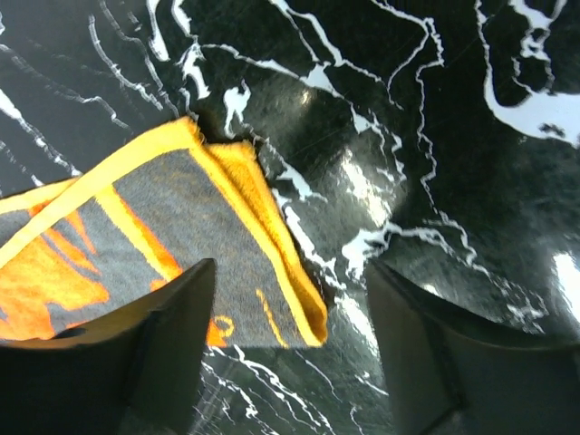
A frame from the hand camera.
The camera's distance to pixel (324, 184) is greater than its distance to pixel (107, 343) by 7.6 cm.
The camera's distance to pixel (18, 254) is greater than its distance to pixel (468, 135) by 14.7 cm.
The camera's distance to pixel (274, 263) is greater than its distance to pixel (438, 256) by 2.7 cm.
